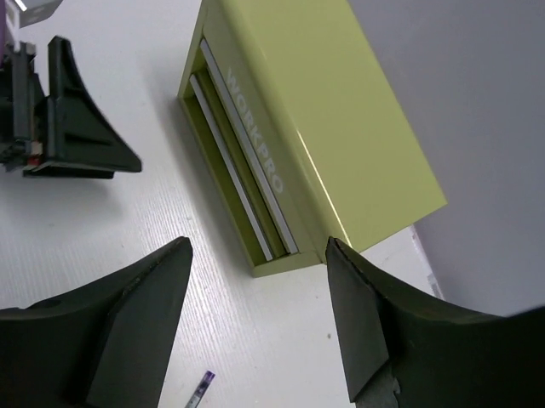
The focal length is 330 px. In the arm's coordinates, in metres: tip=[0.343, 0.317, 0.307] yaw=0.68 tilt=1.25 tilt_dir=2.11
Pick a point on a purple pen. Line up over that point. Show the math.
Purple pen: at (205, 382)
Where the gripper would land: (171, 294)
Gap right in the picture ≈ 0.048 m
Gap up in the picture ≈ -0.099 m
Picture right, in the arm's axes = (cos(yaw), sin(yaw)) = (cos(0.68), sin(0.68)) = (0.778, 0.629)
Picture up, in the arm's axes = (-sin(yaw), cos(yaw)) = (-0.629, 0.778)
Move = gap right × picture right + gap up × picture up = 0.048 × (0.778, 0.629) + (-0.099) × (-0.629, 0.778) = (0.100, -0.047) m
New position = tip + move = (0.343, 0.317) + (0.100, -0.047) = (0.443, 0.270) m
Length of the move = √(0.100² + (-0.047)²) = 0.110 m
Already lined up (within 0.02 m)? 0.110 ≥ 0.02, so no
